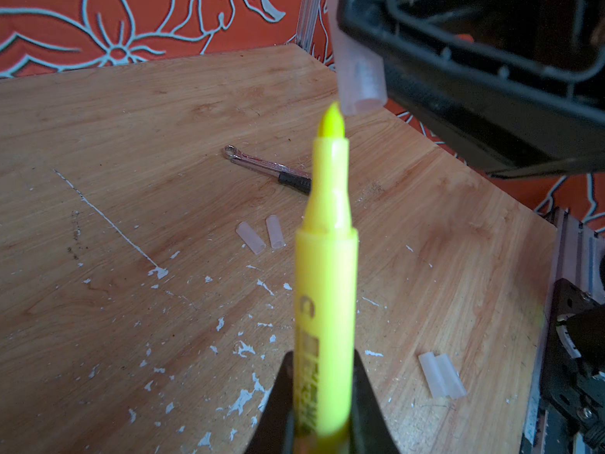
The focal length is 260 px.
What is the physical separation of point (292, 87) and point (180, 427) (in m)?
0.529

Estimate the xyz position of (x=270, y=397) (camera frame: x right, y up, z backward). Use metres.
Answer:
(-0.009, -0.045, -0.076)

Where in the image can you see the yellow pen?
[326,282]

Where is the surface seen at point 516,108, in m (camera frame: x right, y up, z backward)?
(0.058, 0.030, -0.066)

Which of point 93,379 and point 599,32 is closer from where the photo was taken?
point 599,32

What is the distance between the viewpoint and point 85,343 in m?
0.221

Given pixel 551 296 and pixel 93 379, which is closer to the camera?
pixel 93 379

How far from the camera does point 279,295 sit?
0.906ft

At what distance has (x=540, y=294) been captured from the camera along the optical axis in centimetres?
35.4

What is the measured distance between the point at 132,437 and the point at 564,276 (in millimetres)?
567

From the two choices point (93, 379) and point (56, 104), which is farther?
point (56, 104)

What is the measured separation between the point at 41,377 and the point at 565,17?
0.334 metres

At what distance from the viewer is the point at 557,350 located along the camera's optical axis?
0.986ft

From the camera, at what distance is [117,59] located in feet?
1.528

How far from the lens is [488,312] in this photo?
12.52 inches

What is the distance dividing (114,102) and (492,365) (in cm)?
58.3

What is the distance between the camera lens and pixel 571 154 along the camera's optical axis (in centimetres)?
6.8

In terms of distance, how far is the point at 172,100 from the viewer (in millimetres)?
422
